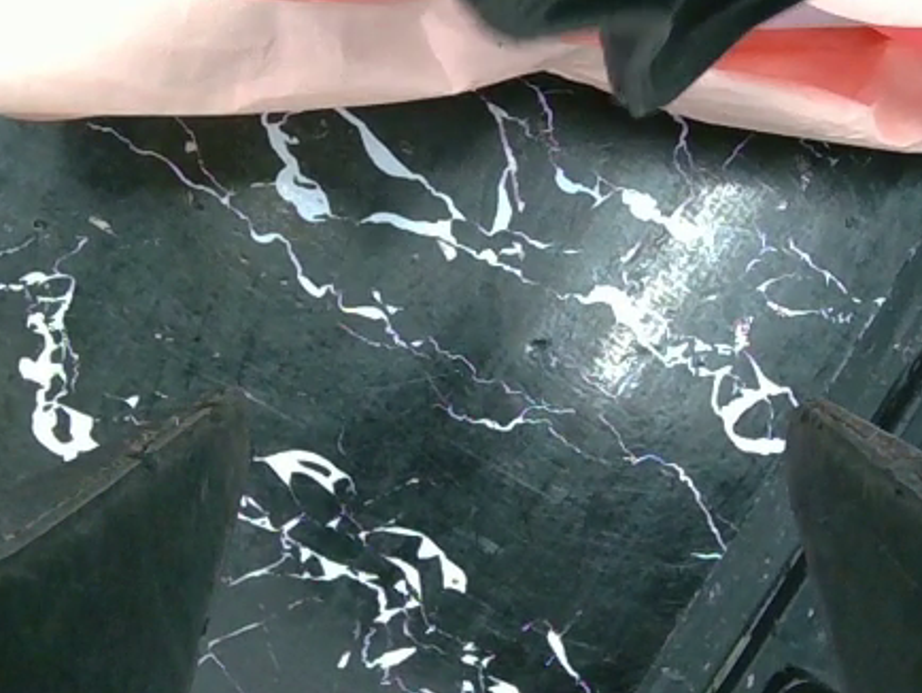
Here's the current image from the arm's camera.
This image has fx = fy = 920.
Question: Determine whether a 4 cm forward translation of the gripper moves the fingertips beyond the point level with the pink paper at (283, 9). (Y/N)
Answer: N

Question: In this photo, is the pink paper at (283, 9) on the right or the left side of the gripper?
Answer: left

